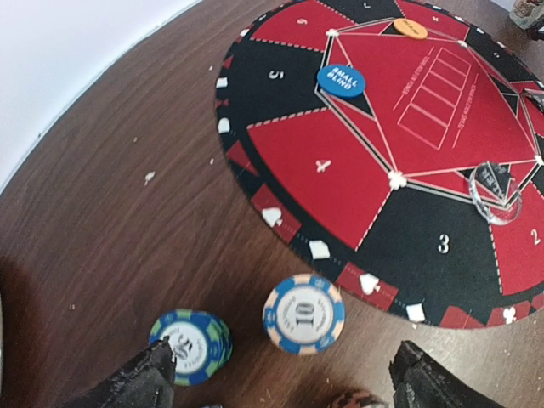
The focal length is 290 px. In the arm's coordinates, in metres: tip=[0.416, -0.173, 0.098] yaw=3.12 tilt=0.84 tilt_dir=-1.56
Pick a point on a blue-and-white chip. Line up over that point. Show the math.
Blue-and-white chip: pixel (304, 310)
Spot straight below the gripper: (285, 353)
Offset right in the image ≈ 0.010 m
Offset up in the image ≈ 0.021 m
Image right, in the arm's axes = (cos(yaw), sin(yaw)) = (cos(3.12), sin(3.12)) = (-1.000, 0.022)
Image up, in the arm's axes = (-sin(yaw), cos(yaw)) = (-0.022, -1.000)
Move = offset right × image right + offset up × image up = 0.010 × (-1.000, 0.022) + 0.021 × (-0.022, -1.000) = (-0.010, -0.021) m
Goal = tip + move = (0.416, -0.173) + (-0.010, -0.021) = (0.406, -0.194) m
Distance to move = √((-0.010)² + (-0.021)²) = 0.023 m
Lined up already (within 0.02 m)? 0.023 ≥ 0.02, so no
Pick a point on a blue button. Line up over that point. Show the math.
Blue button: pixel (342, 81)
Spot straight below the gripper: (285, 353)
Offset right in the image ≈ 0.055 m
Offset up in the image ≈ 0.232 m
Image right, in the arm's axes = (cos(yaw), sin(yaw)) = (cos(3.12), sin(3.12)) = (-1.000, 0.022)
Image up, in the arm's axes = (-sin(yaw), cos(yaw)) = (-0.022, -1.000)
Move = offset right × image right + offset up × image up = 0.055 × (-1.000, 0.022) + 0.232 × (-0.022, -1.000) = (-0.060, -0.231) m
Goal = tip + move = (0.416, -0.173) + (-0.060, -0.231) = (0.356, -0.404) m
Distance to move = √((-0.060)² + (-0.231)²) = 0.239 m
Lined up already (within 0.02 m)? 0.239 ≥ 0.02, so no
